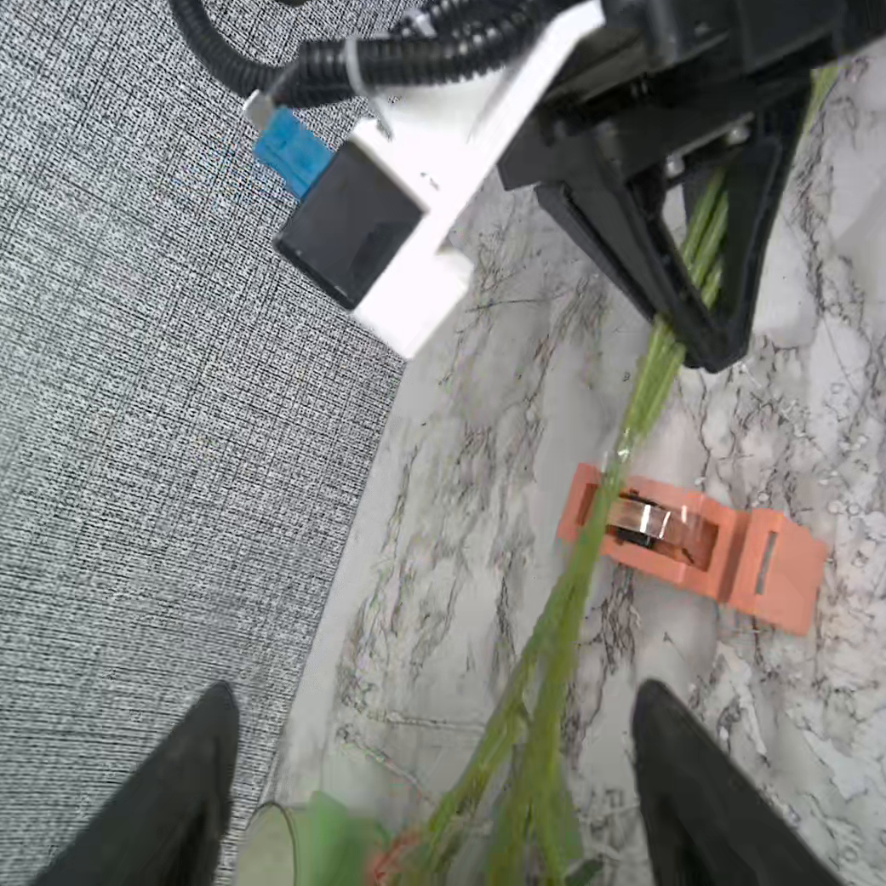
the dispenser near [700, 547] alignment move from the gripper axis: Right: 5.0 inches, down: 3.6 inches.
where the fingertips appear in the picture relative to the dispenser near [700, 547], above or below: Below.
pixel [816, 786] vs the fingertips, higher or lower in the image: Lower.
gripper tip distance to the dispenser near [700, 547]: 8.3 inches.
